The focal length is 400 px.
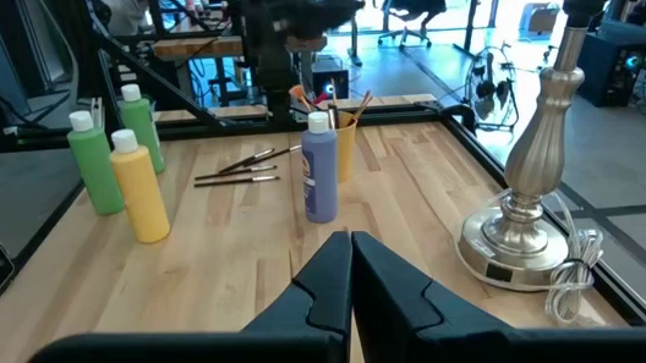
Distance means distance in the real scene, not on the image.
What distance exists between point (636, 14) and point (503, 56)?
1220mm

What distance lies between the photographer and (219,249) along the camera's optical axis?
0.552 m

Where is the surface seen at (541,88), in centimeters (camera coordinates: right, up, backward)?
(22.6, 9.6, -41.3)

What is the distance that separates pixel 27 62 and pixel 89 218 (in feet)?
12.589

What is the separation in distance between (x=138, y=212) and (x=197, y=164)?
0.243 meters

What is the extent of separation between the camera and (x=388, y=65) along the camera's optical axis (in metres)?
3.855

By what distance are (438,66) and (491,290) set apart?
3.616 metres

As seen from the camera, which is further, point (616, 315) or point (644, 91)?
point (644, 91)

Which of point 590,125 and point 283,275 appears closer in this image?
point 283,275

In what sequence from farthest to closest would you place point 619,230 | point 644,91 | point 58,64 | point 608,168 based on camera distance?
point 58,64 > point 644,91 > point 608,168 > point 619,230

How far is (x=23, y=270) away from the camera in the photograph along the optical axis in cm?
52.3

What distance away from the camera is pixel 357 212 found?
0.619 metres

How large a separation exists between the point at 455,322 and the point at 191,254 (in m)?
0.529

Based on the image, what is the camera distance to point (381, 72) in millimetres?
3627

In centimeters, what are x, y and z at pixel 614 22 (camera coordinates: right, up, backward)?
(225.6, 123.0, -308.0)

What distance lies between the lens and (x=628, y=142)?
2607mm

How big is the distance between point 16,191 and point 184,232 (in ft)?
7.494

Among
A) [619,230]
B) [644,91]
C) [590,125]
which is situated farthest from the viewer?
[644,91]

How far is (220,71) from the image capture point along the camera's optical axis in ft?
9.098

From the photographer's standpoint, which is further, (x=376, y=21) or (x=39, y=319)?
(x=376, y=21)

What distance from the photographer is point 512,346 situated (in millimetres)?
36

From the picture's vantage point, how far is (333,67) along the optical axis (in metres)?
2.220

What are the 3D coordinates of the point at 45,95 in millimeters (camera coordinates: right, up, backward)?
(-2619, 808, -3717)
